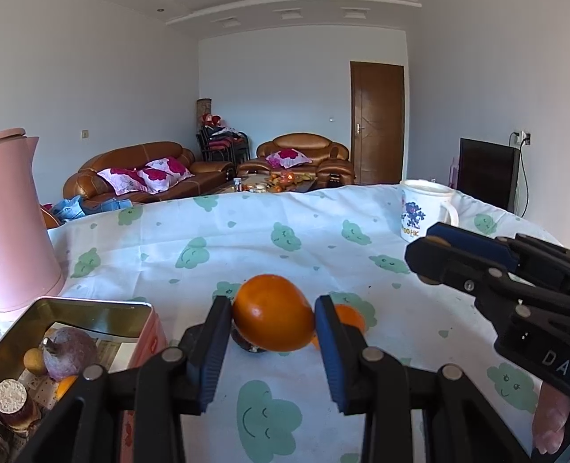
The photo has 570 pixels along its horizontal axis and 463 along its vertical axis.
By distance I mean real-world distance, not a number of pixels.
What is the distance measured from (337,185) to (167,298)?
3.195m

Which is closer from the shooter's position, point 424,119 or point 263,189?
point 263,189

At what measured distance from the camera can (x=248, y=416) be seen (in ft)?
0.507

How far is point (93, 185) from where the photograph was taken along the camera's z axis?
196.1 cm

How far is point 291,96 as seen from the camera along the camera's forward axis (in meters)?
4.011

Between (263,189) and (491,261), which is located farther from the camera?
(263,189)

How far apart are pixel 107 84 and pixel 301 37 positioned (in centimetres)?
305.6

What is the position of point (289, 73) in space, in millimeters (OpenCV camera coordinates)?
(96, -2568, 3880)

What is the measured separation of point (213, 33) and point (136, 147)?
8.765 ft

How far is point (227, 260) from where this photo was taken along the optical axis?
0.368m

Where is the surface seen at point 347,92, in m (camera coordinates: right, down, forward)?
(1.006, -2.215, 3.838)

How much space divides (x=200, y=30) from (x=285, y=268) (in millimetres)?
4795

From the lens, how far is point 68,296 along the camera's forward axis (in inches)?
10.33

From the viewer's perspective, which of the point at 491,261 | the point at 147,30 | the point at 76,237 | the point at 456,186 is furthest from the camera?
the point at 147,30

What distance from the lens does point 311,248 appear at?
407 mm

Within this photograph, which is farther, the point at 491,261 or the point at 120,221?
the point at 120,221

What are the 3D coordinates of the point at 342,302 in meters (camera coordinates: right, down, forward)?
(0.062, 0.076, 0.281)

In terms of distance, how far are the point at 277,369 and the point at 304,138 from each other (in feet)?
13.005

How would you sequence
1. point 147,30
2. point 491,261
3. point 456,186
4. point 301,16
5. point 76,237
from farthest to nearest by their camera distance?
point 301,16, point 147,30, point 456,186, point 76,237, point 491,261

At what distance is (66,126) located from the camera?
74.07 inches

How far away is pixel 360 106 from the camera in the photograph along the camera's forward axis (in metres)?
3.896

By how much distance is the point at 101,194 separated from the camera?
6.627ft

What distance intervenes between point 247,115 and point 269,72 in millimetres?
838
